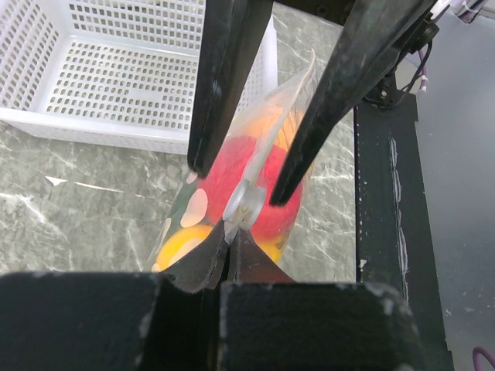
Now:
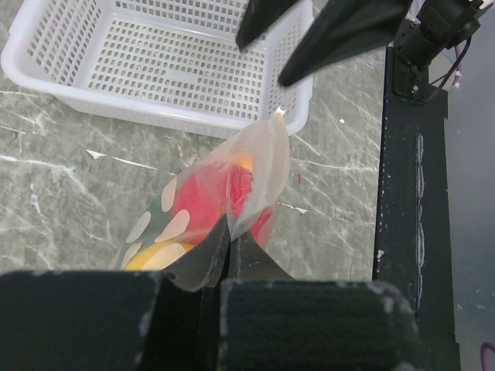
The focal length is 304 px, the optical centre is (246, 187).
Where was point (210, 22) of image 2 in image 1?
[173, 39]
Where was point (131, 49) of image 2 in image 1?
[91, 70]
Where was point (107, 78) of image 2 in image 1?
[66, 101]
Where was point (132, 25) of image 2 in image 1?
[93, 47]
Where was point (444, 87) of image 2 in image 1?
[411, 91]
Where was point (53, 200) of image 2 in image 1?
[9, 233]
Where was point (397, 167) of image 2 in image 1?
[373, 172]
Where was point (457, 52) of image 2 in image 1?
[421, 56]
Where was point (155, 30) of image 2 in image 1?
[116, 50]
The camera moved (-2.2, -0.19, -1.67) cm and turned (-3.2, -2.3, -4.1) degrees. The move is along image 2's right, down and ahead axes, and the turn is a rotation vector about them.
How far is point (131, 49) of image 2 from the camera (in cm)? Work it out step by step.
In image 1: (91, 70)
Lens distortion: small
With the camera's turn undone = (91, 70) rotated by (3.2, 2.3, 4.1) degrees = (112, 42)
Shift in x = 112 - 131 = -19 px
Pixels from centre = 112 - 246 = -134 px
Depth = (focal length · move right - pixels from centre · move ahead) / shift = (304 · (-2.2) - (-134) · (-1.67)) / (-19) = (-668.8 - 223.78) / (-19) = -892.58 / (-19) = 47.0 cm
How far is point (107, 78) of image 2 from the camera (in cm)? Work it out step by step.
In image 1: (66, 101)
Lens distortion: small
With the camera's turn undone = (66, 101) rotated by (3.2, 2.3, 4.1) degrees = (86, 72)
Shift in x = 86 - 107 = -21 px
Pixels from centre = 86 - 246 = -160 px
Depth = (focal length · move right - pixels from centre · move ahead) / shift = (304 · (-2.2) - (-160) · (-1.67)) / (-21) = (-668.8 - 267.2) / (-21) = -936 / (-21) = 44.6 cm
